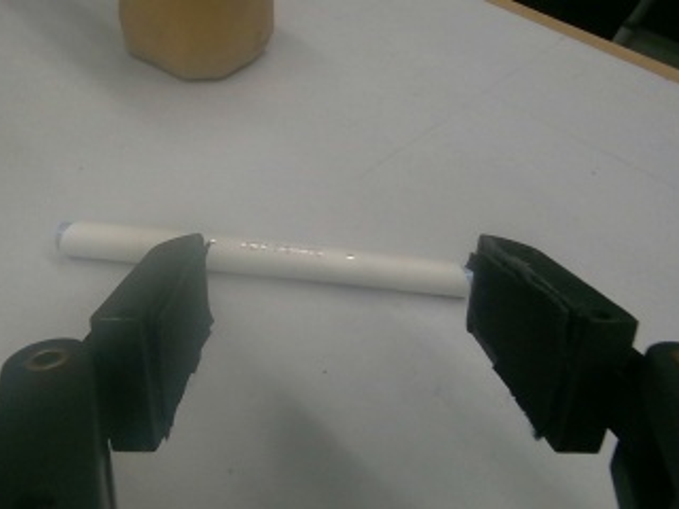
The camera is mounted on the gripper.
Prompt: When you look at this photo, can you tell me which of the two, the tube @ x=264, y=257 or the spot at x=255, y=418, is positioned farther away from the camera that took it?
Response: tube @ x=264, y=257

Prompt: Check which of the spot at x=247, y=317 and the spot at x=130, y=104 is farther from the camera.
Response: spot at x=130, y=104

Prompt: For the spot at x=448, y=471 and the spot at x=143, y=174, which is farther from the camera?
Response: spot at x=143, y=174

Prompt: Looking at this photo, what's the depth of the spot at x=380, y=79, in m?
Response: 0.279

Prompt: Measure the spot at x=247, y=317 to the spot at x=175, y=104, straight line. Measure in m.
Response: 0.128

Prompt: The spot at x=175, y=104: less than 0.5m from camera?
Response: yes

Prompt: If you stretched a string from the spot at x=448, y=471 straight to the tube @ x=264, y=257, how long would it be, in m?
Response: 0.087

